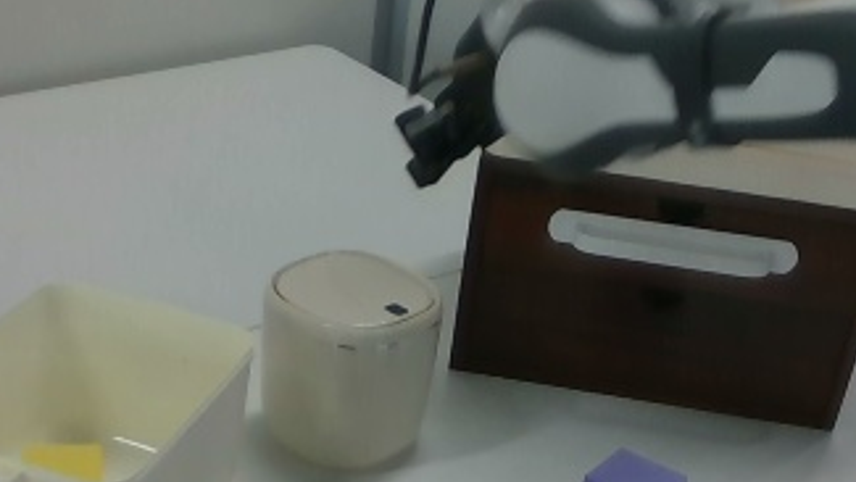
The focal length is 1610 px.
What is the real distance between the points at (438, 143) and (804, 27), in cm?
42.2
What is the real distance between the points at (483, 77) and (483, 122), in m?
0.052
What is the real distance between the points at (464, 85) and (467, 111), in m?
0.024
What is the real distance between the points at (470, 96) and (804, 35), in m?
0.341
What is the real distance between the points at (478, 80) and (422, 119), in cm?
5.3
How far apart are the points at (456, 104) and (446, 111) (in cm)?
1.2
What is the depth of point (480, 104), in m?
1.051
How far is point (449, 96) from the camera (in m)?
1.069
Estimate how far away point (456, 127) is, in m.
1.089
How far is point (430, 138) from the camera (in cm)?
108.6
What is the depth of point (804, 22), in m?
0.738
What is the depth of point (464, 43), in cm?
104.5
